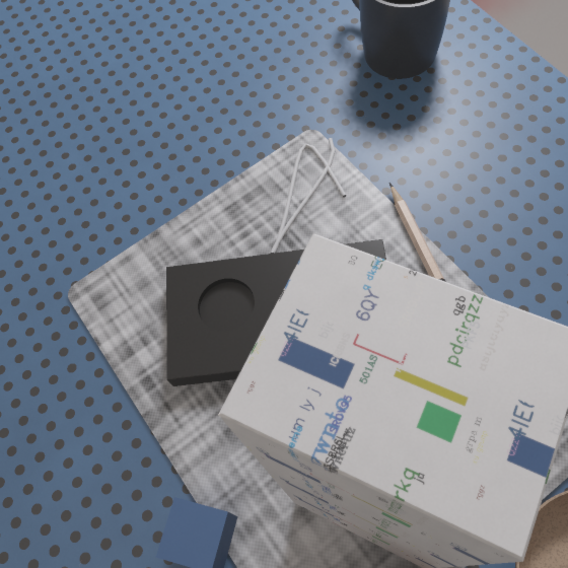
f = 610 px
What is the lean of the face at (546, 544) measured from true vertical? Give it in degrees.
approximately 90 degrees
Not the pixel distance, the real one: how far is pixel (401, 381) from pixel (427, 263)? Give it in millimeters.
approximately 301 mm
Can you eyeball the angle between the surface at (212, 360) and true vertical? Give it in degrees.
approximately 90 degrees
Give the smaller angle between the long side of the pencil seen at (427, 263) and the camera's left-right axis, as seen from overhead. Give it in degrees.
approximately 72 degrees
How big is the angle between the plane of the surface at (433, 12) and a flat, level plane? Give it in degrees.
approximately 89 degrees
